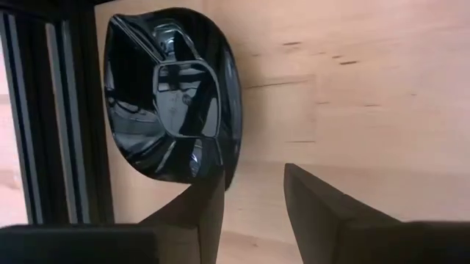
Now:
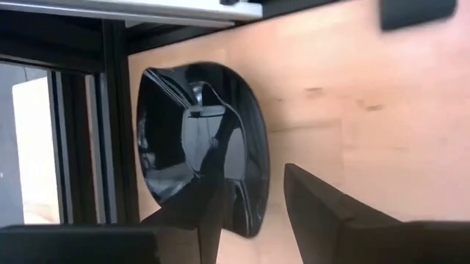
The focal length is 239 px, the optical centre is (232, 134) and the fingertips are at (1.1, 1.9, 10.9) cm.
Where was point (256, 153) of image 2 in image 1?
[230, 111]
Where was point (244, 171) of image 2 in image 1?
[217, 128]
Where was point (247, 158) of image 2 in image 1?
[221, 116]
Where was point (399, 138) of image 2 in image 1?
[370, 94]
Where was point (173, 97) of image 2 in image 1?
[142, 48]
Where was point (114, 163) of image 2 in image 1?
[81, 125]
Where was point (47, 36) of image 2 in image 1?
out of view
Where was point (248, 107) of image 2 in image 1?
[223, 63]
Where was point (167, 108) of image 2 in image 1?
[136, 61]
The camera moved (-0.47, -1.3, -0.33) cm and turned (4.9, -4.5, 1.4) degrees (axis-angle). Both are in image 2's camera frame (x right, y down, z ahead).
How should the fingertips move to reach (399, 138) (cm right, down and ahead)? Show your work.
Match in image 1: (370, 94)
Lens distortion: small
Corrected for the turn = (370, 94) rotated by (-4.9, 4.5, -1.4) degrees = (394, 110)
Shift in y = 110 - 138 = -28 px
Pixels from centre = 110 - 134 = -24 px
Depth = (focal length × move down - pixels from centre × move ahead) / shift = (239 × (-1.3) - (-24) × (-0.33)) / (-28) = (-310.7 - 7.92) / (-28) = -318.62 / (-28) = 11.4 cm
Right of the camera = (x - centre x) × depth / focal length = (399 - 232) × 11.4 / 239 = 8.0 cm
Down from the camera = (y - centre y) × depth / focal length = (138 - 134) × 11.4 / 239 = 0.2 cm
Offset = (right, down, depth) - fingertips = (8.0, 0.2, 11.4) - (1.1, 1.9, 10.9) = (6.9, -1.7, 0.5) cm
Between the fingers? no
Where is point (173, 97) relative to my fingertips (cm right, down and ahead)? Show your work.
Match in image 1: (142, 48)
Lens distortion: small
Corrected for the turn = (142, 48) rotated by (-4.9, 4.5, -1.4) degrees = (163, 74)
Shift in y = 74 - 97 = -23 px
Pixels from centre = 74 - 134 = -60 px
Depth = (focal length × move down - pixels from centre × move ahead) / shift = (239 × (-1.3) - (-60) × (-0.33)) / (-23) = (-310.7 - 19.8) / (-23) = -330.5 / (-23) = 14.4 cm
Right of the camera = (x - centre x) × depth / focal length = (173 - 232) × 14.4 / 239 = -3.6 cm
Down from the camera = (y - centre y) × depth / focal length = (97 - 134) × 14.4 / 239 = -2.2 cm
Offset = (right, down, depth) - fingertips = (-3.6, -2.2, 14.4) - (1.1, 1.9, 10.9) = (-4.7, -4.1, 3.5) cm
Between the fingers? no
